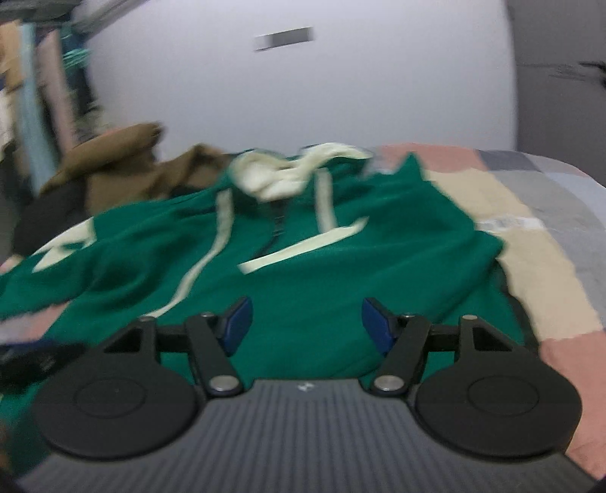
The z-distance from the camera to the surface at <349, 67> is 141.7 cm.
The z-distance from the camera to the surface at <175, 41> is 140.4 cm.
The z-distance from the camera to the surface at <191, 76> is 152.5 cm.
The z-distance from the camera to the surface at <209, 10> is 129.1 cm.
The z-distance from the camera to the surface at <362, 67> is 140.6 cm.
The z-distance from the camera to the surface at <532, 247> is 27.1 cm.
